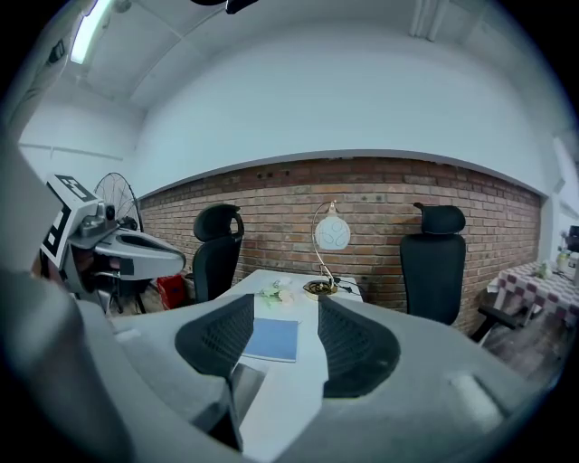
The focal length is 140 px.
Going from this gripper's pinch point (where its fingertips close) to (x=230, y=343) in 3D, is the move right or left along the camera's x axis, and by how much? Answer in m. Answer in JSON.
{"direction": "left", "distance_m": 0.028}

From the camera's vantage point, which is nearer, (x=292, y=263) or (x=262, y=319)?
(x=262, y=319)

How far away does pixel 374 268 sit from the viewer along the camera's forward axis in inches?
27.49

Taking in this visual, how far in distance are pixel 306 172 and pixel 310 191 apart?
4.68 inches

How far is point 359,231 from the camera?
712 mm

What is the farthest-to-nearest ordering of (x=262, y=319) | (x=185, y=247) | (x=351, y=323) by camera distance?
(x=185, y=247)
(x=262, y=319)
(x=351, y=323)

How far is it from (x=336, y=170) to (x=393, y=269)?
0.66 metres

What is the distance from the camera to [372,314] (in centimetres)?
6.1

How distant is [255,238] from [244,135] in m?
0.66

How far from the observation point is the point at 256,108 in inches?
26.96

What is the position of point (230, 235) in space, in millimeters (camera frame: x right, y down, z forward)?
(-262, 25, 595)

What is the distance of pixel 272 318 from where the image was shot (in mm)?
409

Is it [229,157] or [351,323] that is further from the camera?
[229,157]

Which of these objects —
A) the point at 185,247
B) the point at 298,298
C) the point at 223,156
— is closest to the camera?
the point at 298,298

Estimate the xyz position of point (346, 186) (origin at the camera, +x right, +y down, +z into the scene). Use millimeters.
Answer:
(329, -242, 713)

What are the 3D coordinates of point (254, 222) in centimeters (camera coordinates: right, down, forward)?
(-22.1, -5.3, 89.3)

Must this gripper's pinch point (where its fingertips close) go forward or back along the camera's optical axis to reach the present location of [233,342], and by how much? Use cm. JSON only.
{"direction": "back", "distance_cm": 3.7}

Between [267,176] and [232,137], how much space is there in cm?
35.0

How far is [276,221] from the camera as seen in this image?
0.85 m

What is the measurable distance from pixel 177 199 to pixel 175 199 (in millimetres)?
57

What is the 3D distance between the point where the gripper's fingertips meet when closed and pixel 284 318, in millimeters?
390

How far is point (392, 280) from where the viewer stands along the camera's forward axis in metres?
0.67

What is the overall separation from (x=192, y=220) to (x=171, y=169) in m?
0.52

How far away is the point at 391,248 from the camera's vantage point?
664mm

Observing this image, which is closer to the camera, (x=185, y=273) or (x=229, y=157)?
(x=229, y=157)

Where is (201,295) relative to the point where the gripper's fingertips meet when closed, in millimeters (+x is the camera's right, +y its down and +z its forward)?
(-322, 195, 336)

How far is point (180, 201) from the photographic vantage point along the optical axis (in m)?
1.12
